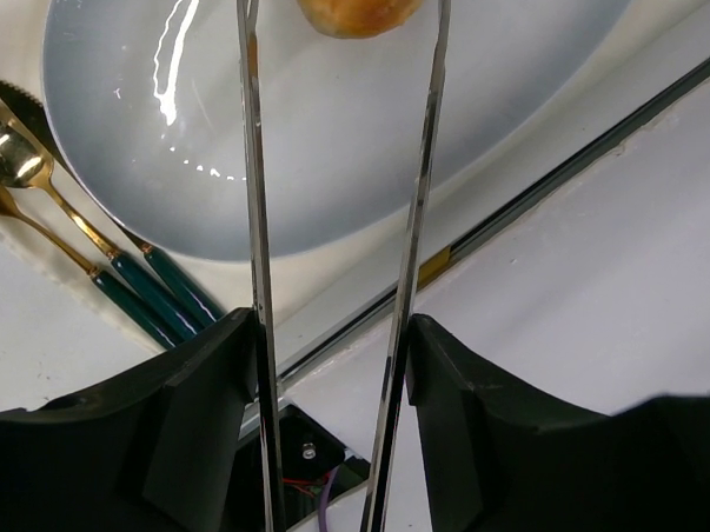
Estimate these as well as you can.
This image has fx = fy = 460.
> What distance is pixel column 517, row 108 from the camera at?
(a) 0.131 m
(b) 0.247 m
b
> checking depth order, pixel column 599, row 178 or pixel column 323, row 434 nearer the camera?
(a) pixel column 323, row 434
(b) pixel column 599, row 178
b
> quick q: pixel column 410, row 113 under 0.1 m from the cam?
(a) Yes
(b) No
b
